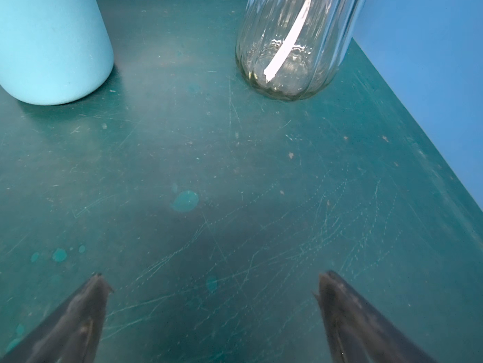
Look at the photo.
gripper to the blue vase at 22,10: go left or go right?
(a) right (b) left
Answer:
(b)
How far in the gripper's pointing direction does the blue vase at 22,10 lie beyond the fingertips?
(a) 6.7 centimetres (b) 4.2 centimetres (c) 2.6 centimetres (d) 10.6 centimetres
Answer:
(d)
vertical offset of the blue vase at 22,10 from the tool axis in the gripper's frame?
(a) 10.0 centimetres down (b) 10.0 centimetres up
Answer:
(b)
